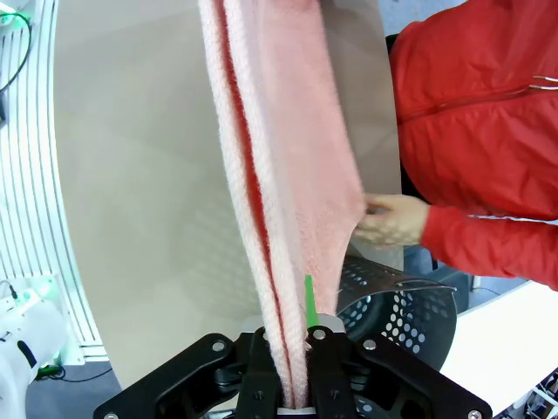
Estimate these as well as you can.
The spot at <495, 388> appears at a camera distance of 0.8 m.
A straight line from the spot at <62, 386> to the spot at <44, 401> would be 0.3 m long.
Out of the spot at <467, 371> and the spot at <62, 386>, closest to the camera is the spot at <467, 371>.
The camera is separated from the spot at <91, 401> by 1.4 m.
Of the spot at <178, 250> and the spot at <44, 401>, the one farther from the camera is the spot at <44, 401>.
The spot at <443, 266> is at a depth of 1.3 m.
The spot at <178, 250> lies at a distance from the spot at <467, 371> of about 0.8 m.
